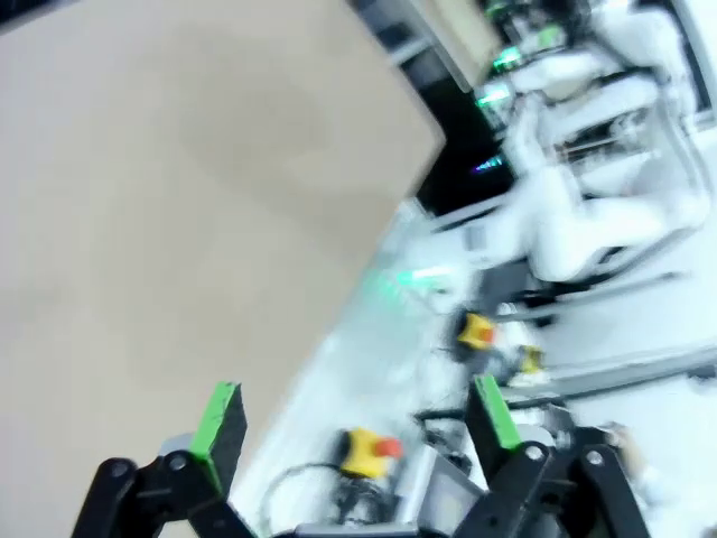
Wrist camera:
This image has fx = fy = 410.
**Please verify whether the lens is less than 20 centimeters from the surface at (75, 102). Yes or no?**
No.

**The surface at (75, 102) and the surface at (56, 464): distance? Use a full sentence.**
Going straight from the surface at (75, 102) to the surface at (56, 464) covers 37.5 centimeters.

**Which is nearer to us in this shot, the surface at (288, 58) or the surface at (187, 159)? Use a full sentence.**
Measured from the camera, the closer of the surface at (288, 58) and the surface at (187, 159) is the surface at (187, 159).

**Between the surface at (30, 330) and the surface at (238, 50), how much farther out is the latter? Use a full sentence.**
Depth-wise, the surface at (238, 50) exceeds the surface at (30, 330) by 26.2 centimeters.

